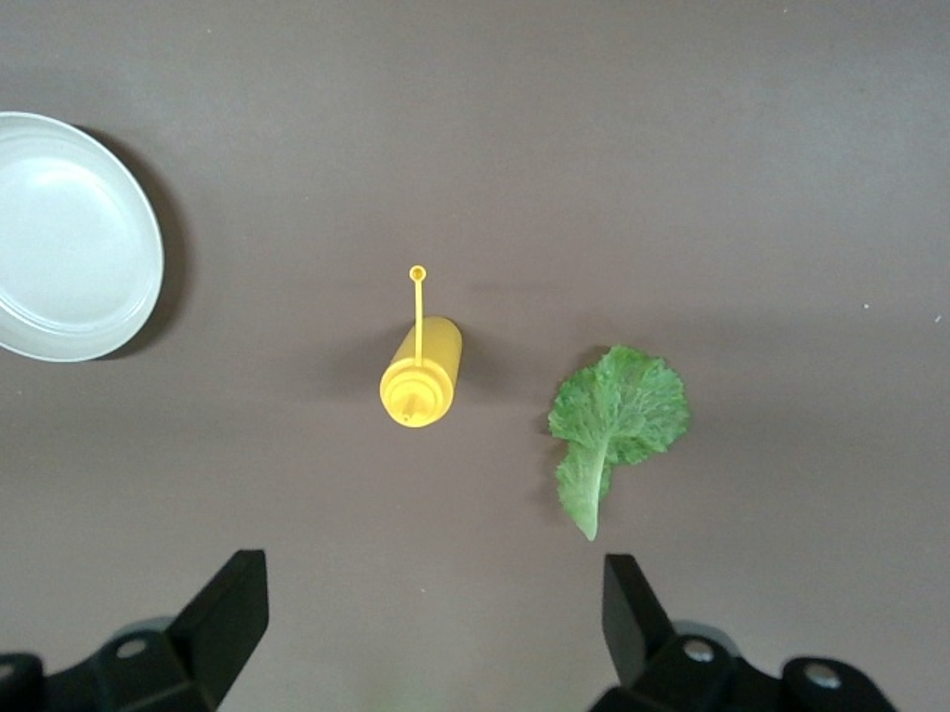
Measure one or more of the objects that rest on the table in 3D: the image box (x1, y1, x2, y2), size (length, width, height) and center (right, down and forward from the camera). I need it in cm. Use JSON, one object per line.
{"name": "yellow squeeze bottle", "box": [380, 266, 462, 427], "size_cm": [8.0, 4.6, 15.5], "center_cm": [-4.4, -1.3, 42.7]}
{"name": "green lettuce leaf", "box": [548, 346, 690, 540], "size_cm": [15.1, 10.4, 4.0], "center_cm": [11.7, 6.6, 50.6]}

